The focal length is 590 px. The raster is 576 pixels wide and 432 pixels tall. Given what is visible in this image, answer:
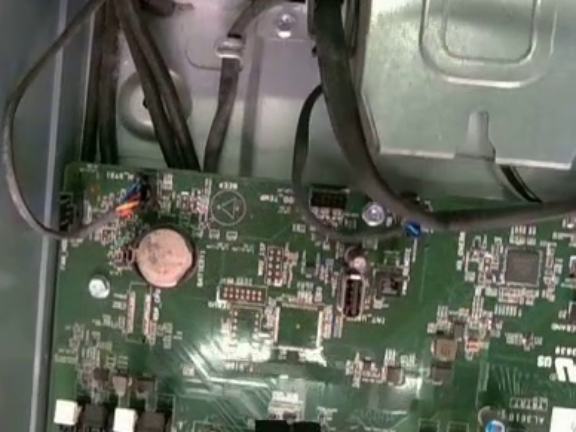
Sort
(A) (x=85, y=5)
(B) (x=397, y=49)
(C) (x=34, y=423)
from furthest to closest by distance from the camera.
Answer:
1. (C) (x=34, y=423)
2. (A) (x=85, y=5)
3. (B) (x=397, y=49)

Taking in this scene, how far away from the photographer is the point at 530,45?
0.396ft

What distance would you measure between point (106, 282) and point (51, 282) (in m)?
0.021

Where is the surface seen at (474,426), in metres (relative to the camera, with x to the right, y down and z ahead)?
(0.064, 0.073, 0.211)

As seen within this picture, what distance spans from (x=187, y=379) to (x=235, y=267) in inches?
1.73

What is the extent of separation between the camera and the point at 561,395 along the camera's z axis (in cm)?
21.0

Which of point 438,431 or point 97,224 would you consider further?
point 438,431

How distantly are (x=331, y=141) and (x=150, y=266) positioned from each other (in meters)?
0.079

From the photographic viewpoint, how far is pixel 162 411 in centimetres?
20.9

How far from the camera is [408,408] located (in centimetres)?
21.1

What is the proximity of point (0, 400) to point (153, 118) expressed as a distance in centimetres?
10.8

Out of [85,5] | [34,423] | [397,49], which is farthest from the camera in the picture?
[34,423]

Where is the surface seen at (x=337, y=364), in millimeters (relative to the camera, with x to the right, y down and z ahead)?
(17, 52, 210)

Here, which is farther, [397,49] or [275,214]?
[275,214]

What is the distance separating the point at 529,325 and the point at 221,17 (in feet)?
0.510

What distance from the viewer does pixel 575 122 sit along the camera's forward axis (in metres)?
0.122

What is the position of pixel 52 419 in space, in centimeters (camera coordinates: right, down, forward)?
(-8.6, 7.5, 21.1)

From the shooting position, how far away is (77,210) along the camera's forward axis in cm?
20.3

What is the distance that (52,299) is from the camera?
8.34 inches

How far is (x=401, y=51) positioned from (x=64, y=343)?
159mm

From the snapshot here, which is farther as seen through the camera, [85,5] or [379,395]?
[379,395]

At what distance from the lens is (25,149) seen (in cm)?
18.0

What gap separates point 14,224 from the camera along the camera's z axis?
177mm
